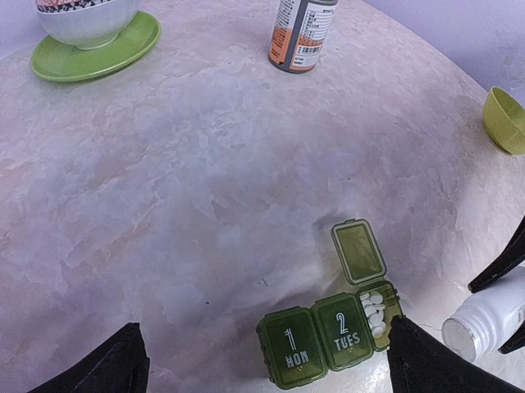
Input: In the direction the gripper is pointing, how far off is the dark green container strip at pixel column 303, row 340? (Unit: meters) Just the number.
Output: 0.027
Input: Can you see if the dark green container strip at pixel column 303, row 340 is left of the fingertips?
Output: no
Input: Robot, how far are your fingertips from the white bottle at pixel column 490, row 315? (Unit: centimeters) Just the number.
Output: 10.1
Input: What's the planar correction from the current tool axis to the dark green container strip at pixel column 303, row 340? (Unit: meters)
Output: 0.020 to the right and 0.038 down
